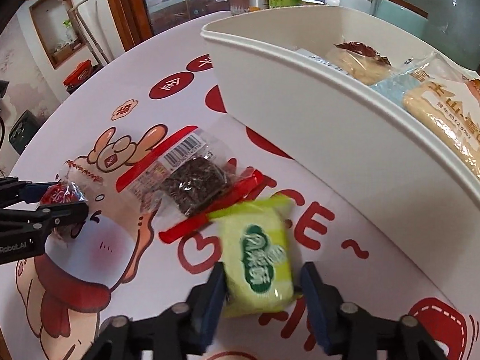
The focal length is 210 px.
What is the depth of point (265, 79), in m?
0.108
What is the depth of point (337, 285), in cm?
12.2
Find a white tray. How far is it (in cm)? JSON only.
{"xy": [360, 142], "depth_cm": 9.4}
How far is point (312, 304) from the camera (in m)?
0.089
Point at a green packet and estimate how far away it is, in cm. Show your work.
Pixel: (252, 230)
Endpoints: (248, 201), (265, 312)
Apparent span = √((265 − 248)² + (312 − 201)²) = 112 px
Real span ≈ 6.4 cm
Distance from the camera = focal length × real span / apparent span = 210 × 6.4 / 112 = 12.0 cm
